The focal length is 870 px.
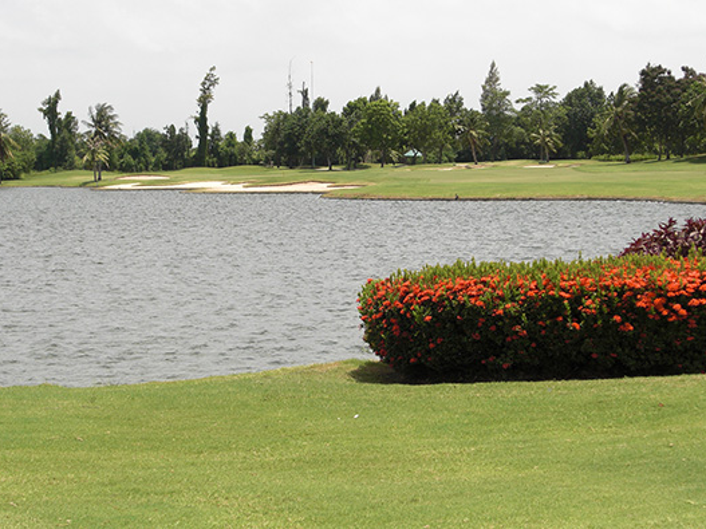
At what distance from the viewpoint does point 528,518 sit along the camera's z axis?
6386 millimetres

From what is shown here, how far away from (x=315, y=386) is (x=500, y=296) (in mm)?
2878

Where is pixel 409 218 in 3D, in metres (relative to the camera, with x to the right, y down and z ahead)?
(3.45, -2.79, 53.08)

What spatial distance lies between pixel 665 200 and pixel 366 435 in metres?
53.0

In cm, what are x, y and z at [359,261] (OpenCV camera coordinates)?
(25, -10, 3281)

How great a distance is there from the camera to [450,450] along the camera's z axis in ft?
27.8

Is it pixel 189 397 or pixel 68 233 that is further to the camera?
pixel 68 233

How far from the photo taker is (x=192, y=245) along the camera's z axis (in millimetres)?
40509

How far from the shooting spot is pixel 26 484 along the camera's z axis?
307 inches

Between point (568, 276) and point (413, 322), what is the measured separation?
228 centimetres

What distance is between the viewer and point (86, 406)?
11.1 meters

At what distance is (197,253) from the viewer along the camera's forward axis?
3712 cm

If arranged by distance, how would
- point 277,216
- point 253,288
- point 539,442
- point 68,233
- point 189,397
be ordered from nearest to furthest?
1. point 539,442
2. point 189,397
3. point 253,288
4. point 68,233
5. point 277,216

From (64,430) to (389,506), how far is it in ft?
14.7

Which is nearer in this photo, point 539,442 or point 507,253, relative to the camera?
point 539,442

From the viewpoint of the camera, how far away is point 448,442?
28.7 ft

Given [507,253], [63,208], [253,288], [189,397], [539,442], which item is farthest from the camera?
[63,208]

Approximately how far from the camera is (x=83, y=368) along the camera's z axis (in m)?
16.9

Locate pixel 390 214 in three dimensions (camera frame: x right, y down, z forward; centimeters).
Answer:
(244, -323, 5638)

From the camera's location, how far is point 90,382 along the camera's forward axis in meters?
15.8

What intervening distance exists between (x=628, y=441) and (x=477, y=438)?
58.3 inches

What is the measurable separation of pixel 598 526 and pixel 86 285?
24.4m

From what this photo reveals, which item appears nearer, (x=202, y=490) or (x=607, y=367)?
(x=202, y=490)
